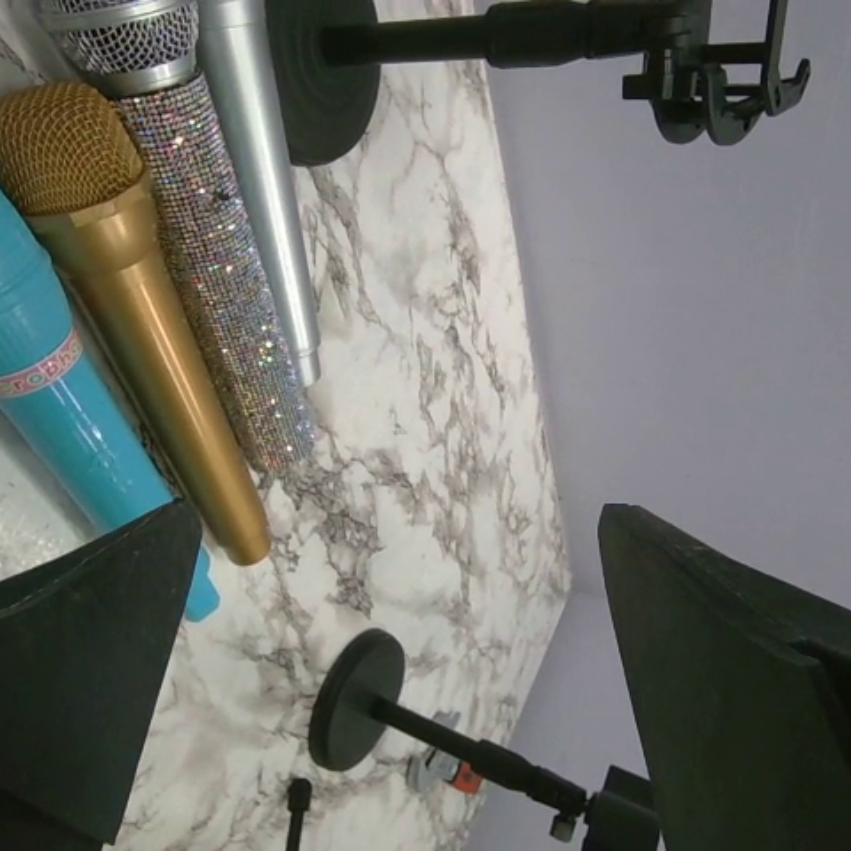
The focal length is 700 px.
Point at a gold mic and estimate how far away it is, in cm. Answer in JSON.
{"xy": [62, 155], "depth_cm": 21.2}
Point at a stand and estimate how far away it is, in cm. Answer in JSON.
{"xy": [330, 45], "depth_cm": 32.8}
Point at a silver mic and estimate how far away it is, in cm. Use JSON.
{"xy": [236, 61], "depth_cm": 26.8}
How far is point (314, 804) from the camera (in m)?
0.529
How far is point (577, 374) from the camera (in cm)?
74.3
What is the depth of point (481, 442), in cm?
65.9
